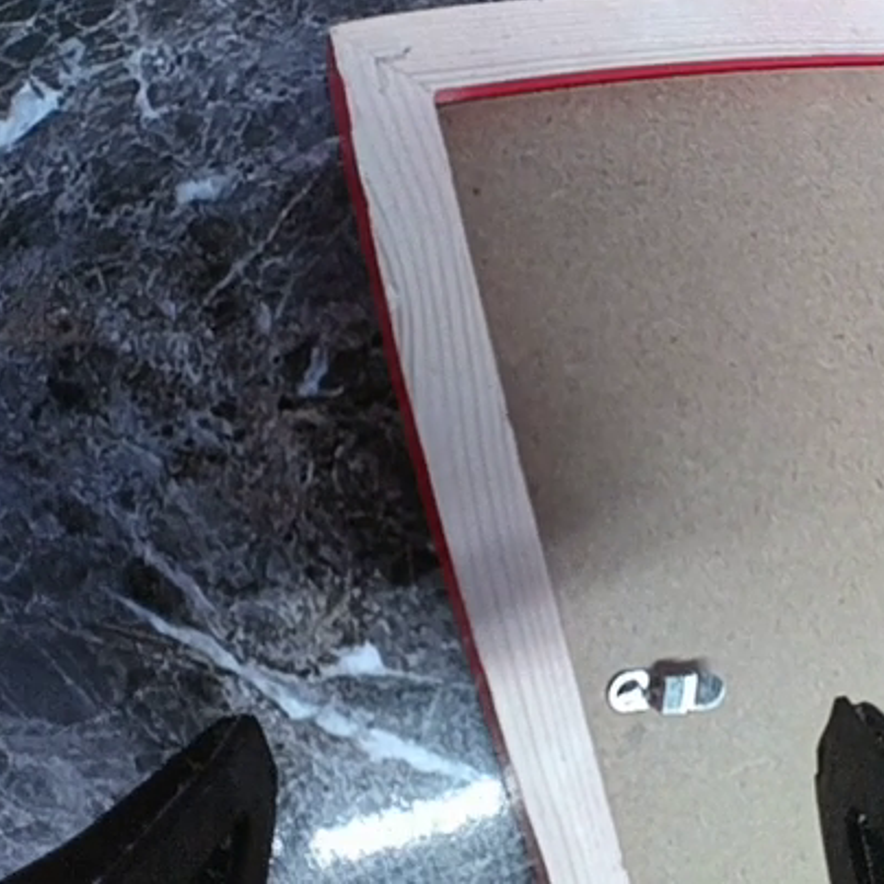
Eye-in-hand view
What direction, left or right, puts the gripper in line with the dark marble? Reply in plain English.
The dark marble? left.
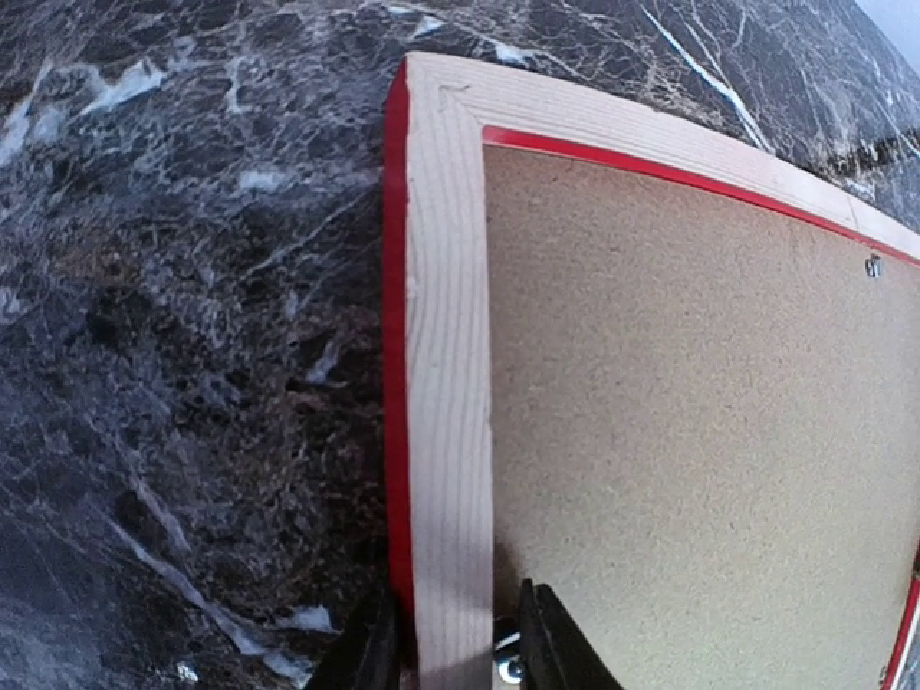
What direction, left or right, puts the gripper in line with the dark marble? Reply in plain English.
The dark marble? left.
